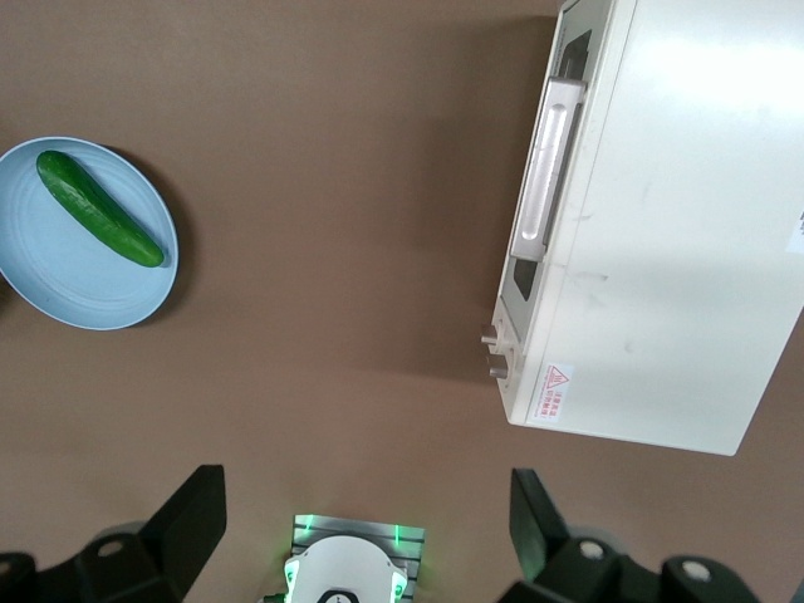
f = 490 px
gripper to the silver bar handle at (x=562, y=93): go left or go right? right
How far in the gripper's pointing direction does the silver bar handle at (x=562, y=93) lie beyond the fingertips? 21.0 cm
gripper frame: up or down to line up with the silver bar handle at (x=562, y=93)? up
